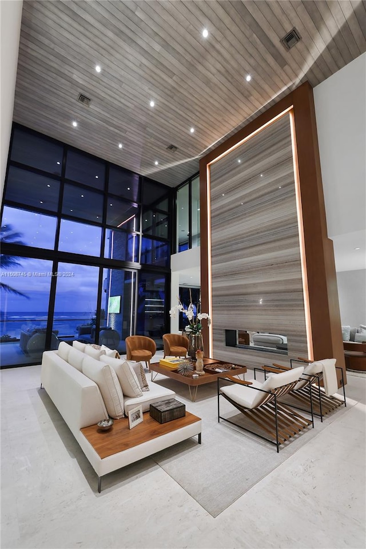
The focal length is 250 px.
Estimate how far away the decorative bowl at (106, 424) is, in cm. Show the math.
Edges: (97, 424), (113, 424)
Actual span: about 13.6 cm
Apparent span = 113 - 97 = 16 px
Depth = focal length * actual span / apparent span = 250 * 13.6 / 16 = 212.5 cm
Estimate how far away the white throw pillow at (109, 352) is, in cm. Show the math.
Edges: (101, 348), (120, 356)
Actual span: about 26.4 cm
Apparent span = sqrt((120 - 101)^2 + (356 - 348)^2) = 21 px
Depth = focal length * actual span / apparent span = 250 * 26.4 / 21 = 314.3 cm
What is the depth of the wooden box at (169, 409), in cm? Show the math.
Edges: (149, 415), (185, 406)
Actual span: about 34.9 cm
Apparent span = sqrt((185 - 149)^2 + (415 - 406)^2) = 37 px
Depth = focal length * actual span / apparent span = 250 * 34.9 / 37 = 235.8 cm
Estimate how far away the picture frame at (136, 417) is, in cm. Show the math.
Edges: (140, 405), (129, 429)
Actual span: about 23.6 cm
Apparent span = sqrt((140 - 129)^2 + (429 - 405)^2) = 26 px
Depth = focal length * actual span / apparent span = 250 * 23.6 / 26 = 226.9 cm
